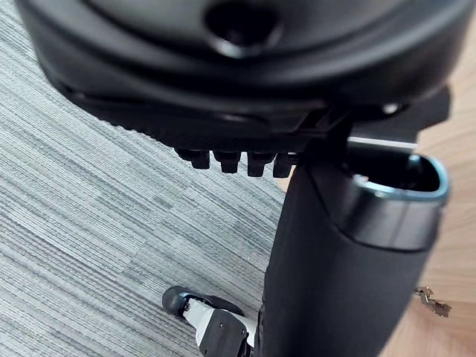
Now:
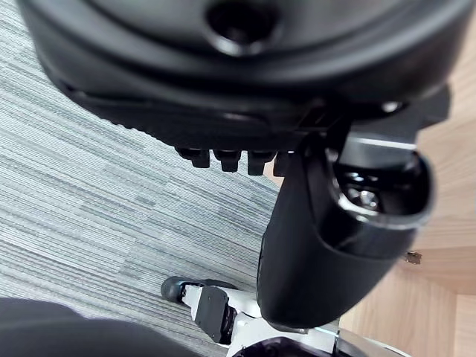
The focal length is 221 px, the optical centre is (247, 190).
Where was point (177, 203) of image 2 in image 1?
[194, 209]
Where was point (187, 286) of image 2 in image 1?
[191, 300]
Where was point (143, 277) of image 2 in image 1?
[146, 282]
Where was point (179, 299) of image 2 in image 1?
[180, 313]
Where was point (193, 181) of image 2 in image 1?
[214, 190]
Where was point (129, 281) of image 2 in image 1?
[130, 284]
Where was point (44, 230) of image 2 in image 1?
[56, 215]
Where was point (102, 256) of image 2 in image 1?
[108, 253]
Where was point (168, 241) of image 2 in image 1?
[178, 248]
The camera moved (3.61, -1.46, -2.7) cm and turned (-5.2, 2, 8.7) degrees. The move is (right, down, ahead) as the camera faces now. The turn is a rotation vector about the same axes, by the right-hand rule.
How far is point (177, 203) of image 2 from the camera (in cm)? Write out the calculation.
Same point in image 1: (194, 209)
Lens distortion: small
With the camera's turn undone = (194, 209) rotated by (5.2, -2, -8.7) degrees = (188, 197)
Disparity in x = 188 - 177 = 11 px
Pixels from centre = 188 - 247 = -59 px
Depth = (focal length * move right - pixels from centre * move ahead) / disparity = (221 * 3.61 - (-59) * (-2.7)) / 11 = (797.81 - 159.3) / 11 = 638.51 / 11 = 58.0 cm
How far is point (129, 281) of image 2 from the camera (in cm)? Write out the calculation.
Same point in image 1: (130, 284)
Lens distortion: small
With the camera's turn undone = (130, 284) rotated by (5.2, -2, -8.7) degrees = (138, 279)
Disparity in x = 138 - 129 = 9 px, too small to triangulate
Depth by eye ~ 51.6 cm
